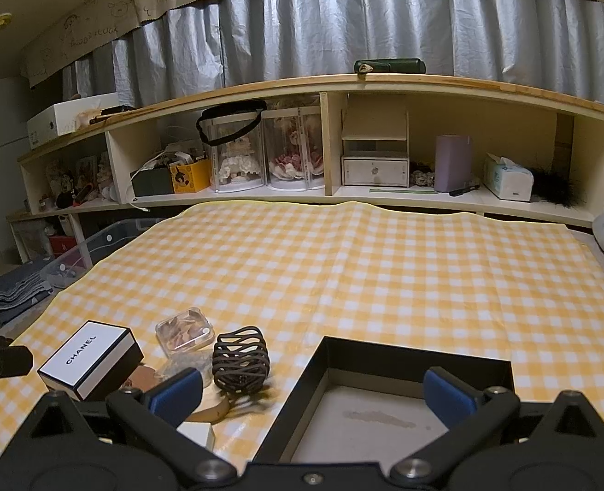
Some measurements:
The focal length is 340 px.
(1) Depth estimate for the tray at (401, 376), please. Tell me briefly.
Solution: 32 centimetres from the camera.
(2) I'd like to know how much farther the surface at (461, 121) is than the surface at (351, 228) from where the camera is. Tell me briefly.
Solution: 17 centimetres more distance.
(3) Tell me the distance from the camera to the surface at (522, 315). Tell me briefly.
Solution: Around 40 centimetres.
